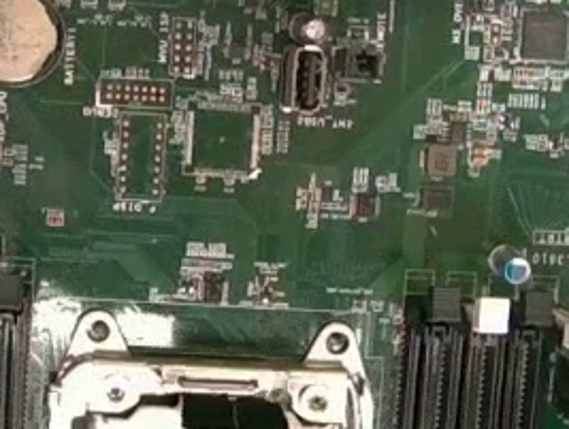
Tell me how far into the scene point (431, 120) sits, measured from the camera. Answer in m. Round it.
0.20
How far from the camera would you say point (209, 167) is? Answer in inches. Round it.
8
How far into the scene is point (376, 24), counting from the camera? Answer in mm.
198
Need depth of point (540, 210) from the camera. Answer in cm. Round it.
21
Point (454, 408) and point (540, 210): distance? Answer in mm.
52
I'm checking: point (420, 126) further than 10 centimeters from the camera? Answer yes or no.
yes
